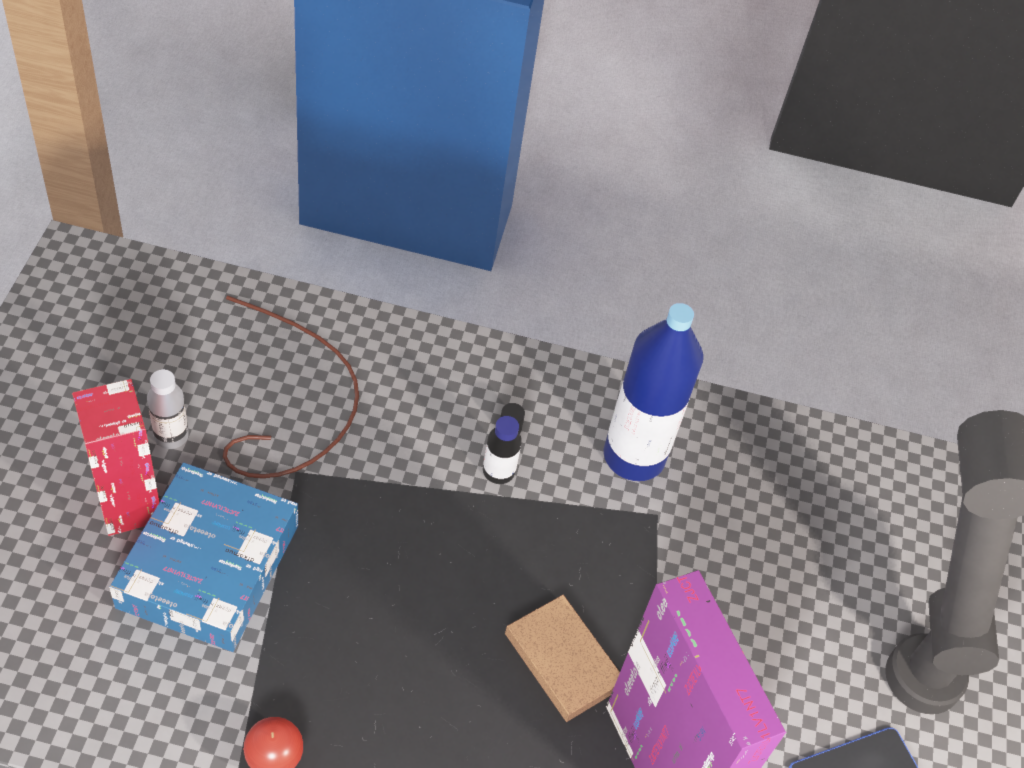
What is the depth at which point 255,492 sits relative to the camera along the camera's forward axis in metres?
1.747

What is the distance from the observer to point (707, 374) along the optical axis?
10.145ft

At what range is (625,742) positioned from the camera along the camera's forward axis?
1658 mm

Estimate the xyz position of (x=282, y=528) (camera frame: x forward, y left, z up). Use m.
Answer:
(1.721, 0.284, -0.179)

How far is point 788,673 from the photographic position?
1.745 metres

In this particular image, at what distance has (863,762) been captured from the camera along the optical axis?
5.503 feet

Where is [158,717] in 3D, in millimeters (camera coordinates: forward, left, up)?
(1624, 413, -389)

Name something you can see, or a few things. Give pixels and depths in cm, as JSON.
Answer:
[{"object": "bottle", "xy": [167, 410], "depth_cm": 176.8}]

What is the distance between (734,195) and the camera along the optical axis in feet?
11.250

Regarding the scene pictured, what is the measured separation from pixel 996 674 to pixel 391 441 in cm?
84.2

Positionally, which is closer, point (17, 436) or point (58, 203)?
point (17, 436)

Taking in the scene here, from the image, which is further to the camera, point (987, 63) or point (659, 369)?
point (987, 63)

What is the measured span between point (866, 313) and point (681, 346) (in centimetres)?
169.1

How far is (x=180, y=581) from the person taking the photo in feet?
5.461

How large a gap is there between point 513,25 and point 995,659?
152.8 cm

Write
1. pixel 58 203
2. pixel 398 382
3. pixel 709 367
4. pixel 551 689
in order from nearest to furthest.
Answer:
1. pixel 551 689
2. pixel 398 382
3. pixel 58 203
4. pixel 709 367

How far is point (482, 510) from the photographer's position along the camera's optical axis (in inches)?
72.24

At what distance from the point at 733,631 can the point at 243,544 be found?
62.6cm
